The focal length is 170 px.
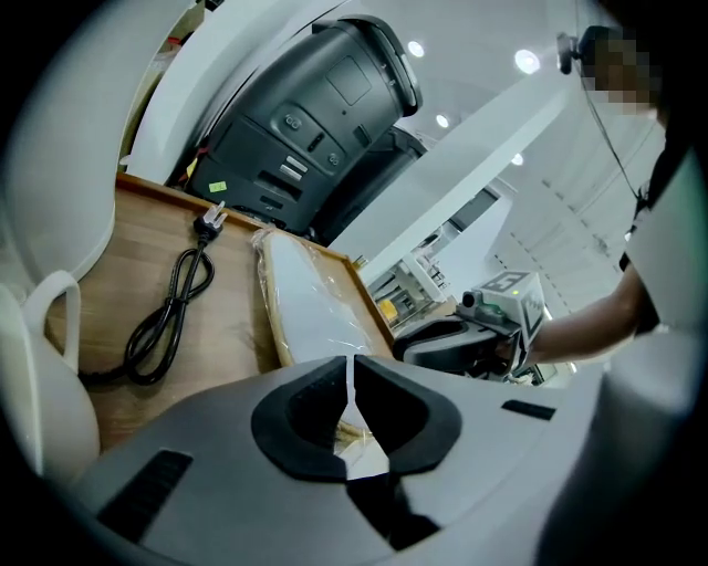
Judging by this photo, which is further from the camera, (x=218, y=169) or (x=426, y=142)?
(x=426, y=142)

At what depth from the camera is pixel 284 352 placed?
0.127 meters

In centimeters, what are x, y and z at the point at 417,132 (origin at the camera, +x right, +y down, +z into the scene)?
(224.9, -502.7, 438.7)

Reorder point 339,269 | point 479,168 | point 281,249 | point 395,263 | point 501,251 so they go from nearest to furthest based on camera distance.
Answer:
point 281,249, point 339,269, point 479,168, point 395,263, point 501,251

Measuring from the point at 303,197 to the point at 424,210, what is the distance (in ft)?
1.719

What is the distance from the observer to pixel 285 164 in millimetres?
528

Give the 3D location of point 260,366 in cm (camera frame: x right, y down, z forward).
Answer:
(-8.1, 7.8, 12.7)

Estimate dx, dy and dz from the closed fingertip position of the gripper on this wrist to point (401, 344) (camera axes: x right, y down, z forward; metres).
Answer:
(0.044, 0.017, 0.057)

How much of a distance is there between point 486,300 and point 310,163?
71.1 centimetres

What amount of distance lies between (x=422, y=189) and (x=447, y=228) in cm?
594.7

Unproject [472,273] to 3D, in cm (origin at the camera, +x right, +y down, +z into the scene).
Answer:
(377.3, -15.4, 453.3)

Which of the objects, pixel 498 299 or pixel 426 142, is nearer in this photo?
pixel 498 299

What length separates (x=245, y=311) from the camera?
14.8 cm

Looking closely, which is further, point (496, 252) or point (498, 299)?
point (496, 252)

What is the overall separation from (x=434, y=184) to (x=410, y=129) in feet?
20.563

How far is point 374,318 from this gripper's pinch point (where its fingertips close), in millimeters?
228

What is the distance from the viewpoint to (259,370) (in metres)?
0.123

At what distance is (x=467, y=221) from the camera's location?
16.492 ft

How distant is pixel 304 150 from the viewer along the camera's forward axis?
52.2 centimetres

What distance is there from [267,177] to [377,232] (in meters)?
0.508

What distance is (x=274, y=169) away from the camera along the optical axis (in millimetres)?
523

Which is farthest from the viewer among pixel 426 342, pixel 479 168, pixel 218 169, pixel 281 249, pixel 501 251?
pixel 501 251

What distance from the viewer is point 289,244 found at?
230mm

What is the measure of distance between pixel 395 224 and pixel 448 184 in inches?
11.16

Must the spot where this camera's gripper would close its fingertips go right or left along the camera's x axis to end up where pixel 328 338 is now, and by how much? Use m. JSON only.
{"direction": "left", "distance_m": 0.033}

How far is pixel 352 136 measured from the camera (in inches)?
22.09

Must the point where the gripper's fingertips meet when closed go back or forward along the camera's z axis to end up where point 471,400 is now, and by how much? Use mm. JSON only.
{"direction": "back", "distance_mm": 65}
